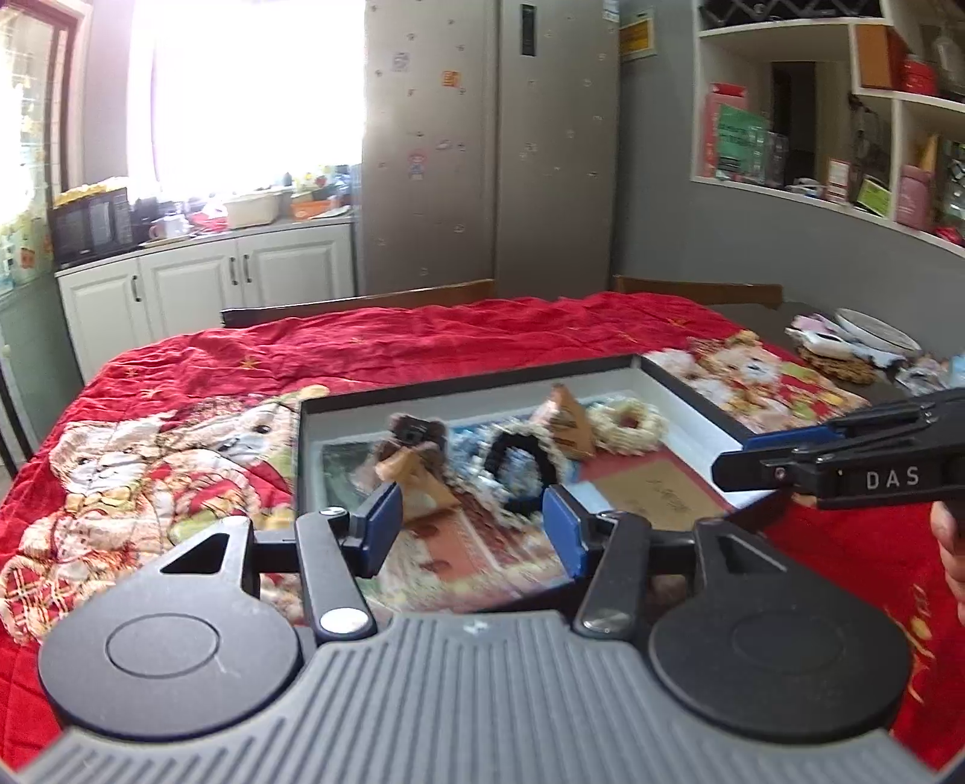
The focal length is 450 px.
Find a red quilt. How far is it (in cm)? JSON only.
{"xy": [158, 406], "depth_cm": 38.1}
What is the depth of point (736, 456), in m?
0.180
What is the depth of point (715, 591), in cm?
6.2
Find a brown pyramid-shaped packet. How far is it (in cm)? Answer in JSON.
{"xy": [561, 415], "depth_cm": 32.0}
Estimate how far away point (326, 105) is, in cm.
171.5
